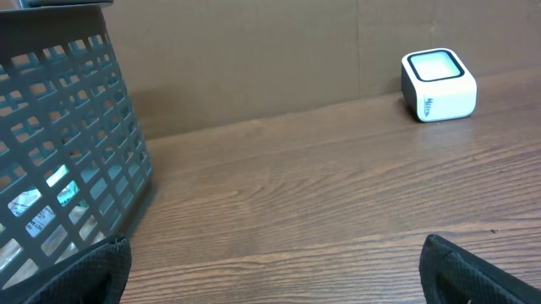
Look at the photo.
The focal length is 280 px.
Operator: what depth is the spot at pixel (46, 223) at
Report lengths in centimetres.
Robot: 23.1 centimetres
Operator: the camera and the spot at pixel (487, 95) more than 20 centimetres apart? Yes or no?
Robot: yes
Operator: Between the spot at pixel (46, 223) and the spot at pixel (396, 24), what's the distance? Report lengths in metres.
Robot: 0.622 metres
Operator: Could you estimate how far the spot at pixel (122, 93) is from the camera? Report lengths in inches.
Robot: 14.5 inches
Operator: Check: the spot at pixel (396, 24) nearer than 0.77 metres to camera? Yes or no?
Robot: yes
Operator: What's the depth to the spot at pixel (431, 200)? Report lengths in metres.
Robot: 0.317 metres
